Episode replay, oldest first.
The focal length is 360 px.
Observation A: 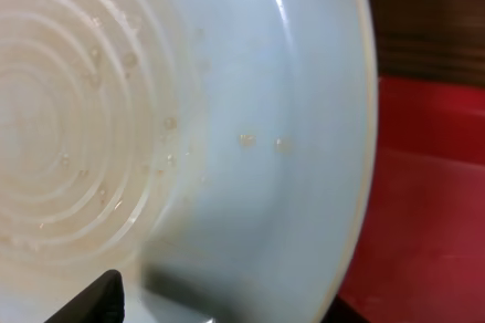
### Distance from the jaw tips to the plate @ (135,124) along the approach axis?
0.026 m

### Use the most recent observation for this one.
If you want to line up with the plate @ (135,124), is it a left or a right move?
left

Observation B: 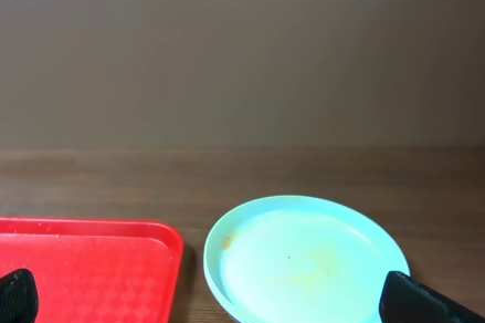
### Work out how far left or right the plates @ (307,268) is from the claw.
0.094 m to the right

